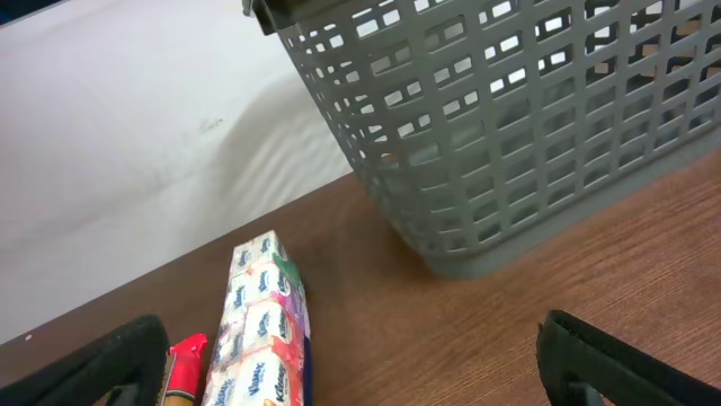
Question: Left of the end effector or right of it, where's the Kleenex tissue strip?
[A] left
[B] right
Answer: A

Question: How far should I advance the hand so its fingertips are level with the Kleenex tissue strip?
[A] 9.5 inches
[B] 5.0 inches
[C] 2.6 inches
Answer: B

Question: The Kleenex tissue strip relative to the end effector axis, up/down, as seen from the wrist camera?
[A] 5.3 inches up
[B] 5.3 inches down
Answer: B

